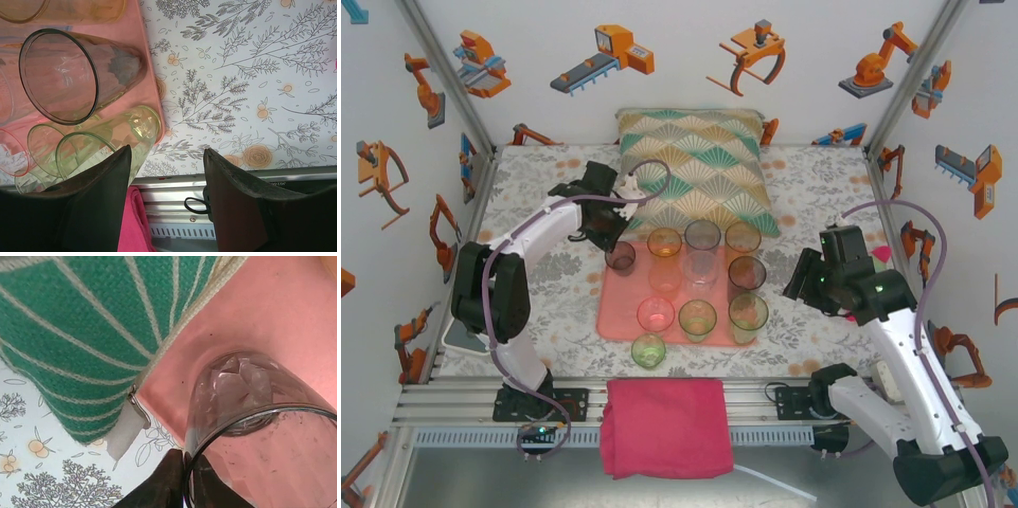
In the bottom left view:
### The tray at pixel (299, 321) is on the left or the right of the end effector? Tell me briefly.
From what I can see, right.

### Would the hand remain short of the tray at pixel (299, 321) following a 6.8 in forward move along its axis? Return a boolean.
False

